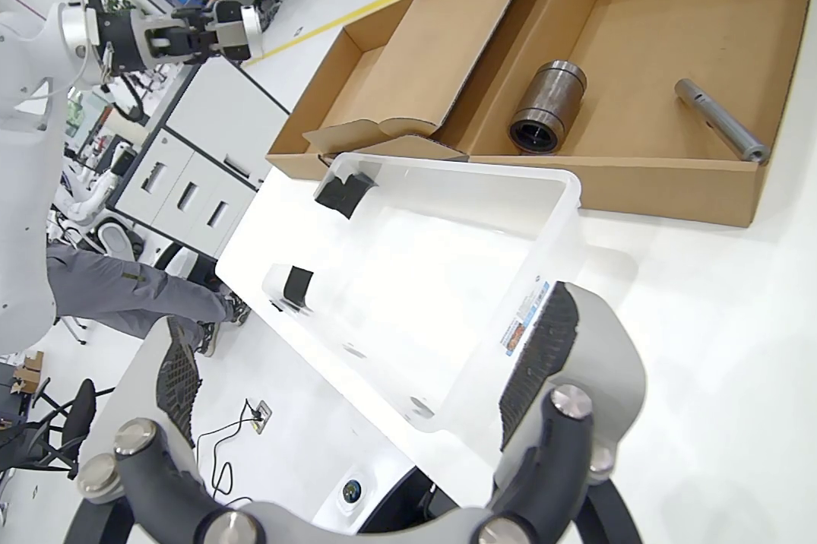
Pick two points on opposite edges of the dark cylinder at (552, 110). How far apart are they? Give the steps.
True size ≈ 5.6 cm
Edge pixels: (523, 95), (574, 121)
Size in the image = √((574 - 523)² + (121 - 95)²) = 57 px
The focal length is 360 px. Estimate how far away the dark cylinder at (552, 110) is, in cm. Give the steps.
Distance from the camera = focal length × true size / size in the image = 360 × 5.6 / 57 = 35.4 cm
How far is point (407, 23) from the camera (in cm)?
53.9
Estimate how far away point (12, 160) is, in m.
0.336
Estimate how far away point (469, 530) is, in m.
0.058
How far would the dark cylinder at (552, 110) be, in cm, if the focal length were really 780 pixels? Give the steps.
Distance from the camera = focal length × true size / size in the image = 780 × 5.6 / 57 = 76.6 cm
